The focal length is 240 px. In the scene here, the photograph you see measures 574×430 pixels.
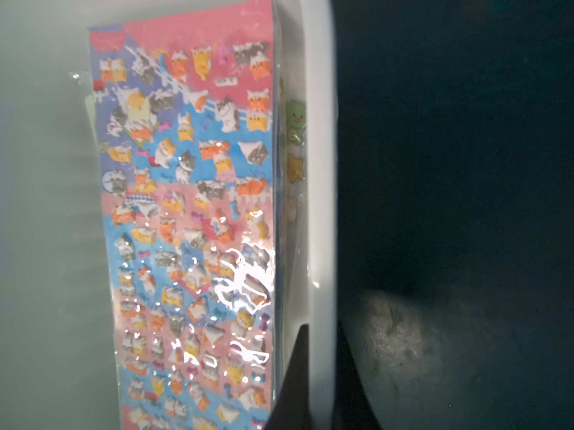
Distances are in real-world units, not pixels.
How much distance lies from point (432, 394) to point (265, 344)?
9.9 cm

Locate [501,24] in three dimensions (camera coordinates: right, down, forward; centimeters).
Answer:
(10.7, -8.8, 10.8)

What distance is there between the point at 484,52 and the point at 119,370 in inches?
10.05

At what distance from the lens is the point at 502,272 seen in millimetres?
114

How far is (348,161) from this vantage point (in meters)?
0.14

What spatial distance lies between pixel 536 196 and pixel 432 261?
56mm

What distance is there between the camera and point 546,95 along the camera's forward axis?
10.2 centimetres

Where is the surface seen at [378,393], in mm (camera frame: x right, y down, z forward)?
(56, 100, 143)

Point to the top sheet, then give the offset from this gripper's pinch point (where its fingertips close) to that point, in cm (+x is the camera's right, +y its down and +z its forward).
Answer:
(188, 223), offset (-5.9, -4.5, 2.2)

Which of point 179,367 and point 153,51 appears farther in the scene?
point 179,367

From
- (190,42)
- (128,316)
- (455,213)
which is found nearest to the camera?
(190,42)

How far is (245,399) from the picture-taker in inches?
5.02

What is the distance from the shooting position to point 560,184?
0.335 ft

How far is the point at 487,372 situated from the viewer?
0.12 m

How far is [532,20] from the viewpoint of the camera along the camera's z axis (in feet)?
0.34

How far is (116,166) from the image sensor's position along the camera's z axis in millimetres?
125

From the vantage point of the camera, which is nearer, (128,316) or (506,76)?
(506,76)

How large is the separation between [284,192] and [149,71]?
7.7 centimetres
